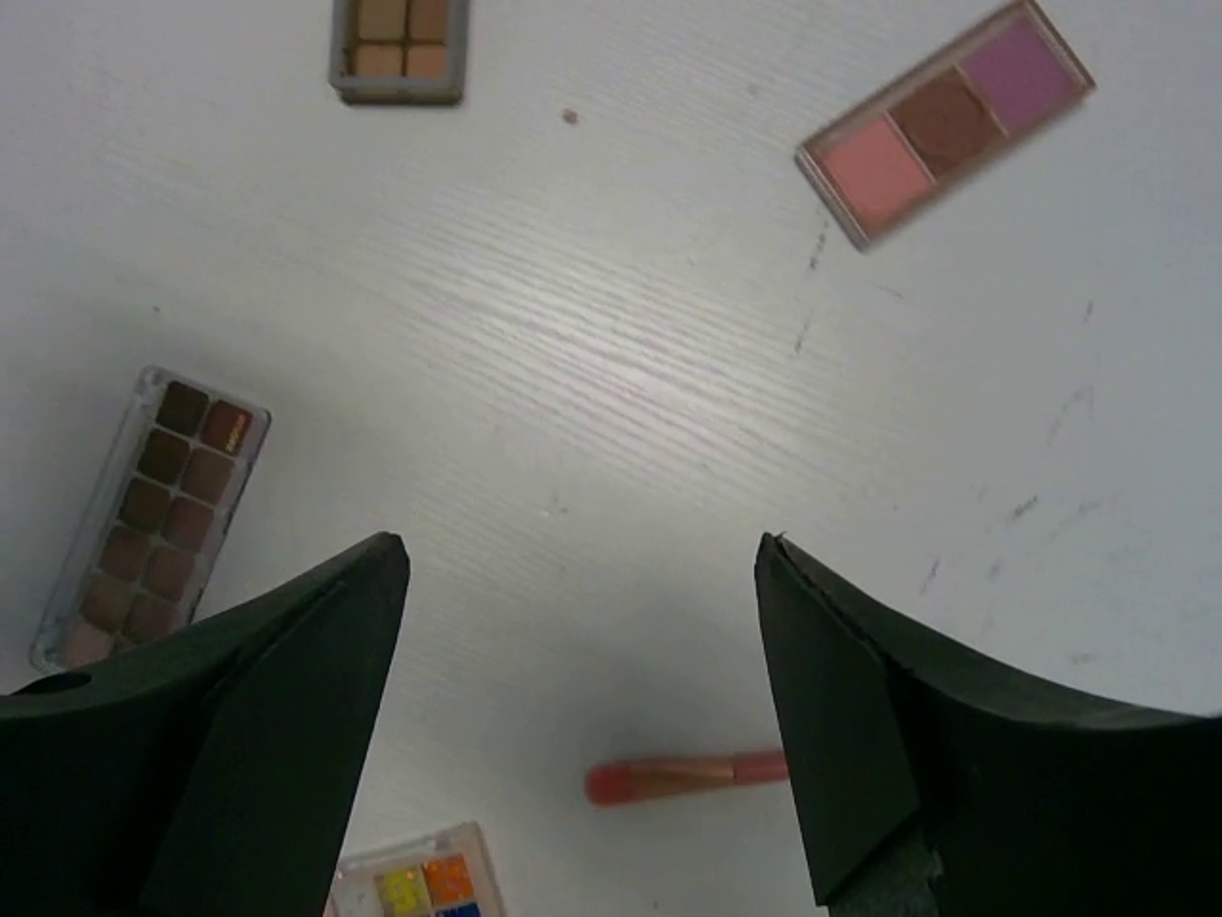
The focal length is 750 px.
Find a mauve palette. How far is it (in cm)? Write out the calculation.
Pixel: (946, 119)
Opposite edges: (827, 199), (1062, 39)
Size in pixels = √((1062 − 827)² + (199 − 39)²) = 284 px
Physical size ≈ 10.7 cm
Depth = focal length × physical size ÷ size in pixels = 750 × 10.7 ÷ 284 = 28.3 cm
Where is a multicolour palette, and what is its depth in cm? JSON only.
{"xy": [411, 889], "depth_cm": 29.0}
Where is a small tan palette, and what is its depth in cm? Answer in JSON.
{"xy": [400, 42], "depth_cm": 29.8}
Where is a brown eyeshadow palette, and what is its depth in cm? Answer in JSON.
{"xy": [153, 512], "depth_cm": 30.0}
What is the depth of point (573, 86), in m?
0.298
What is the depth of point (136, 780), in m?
0.066
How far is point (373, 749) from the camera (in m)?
0.296
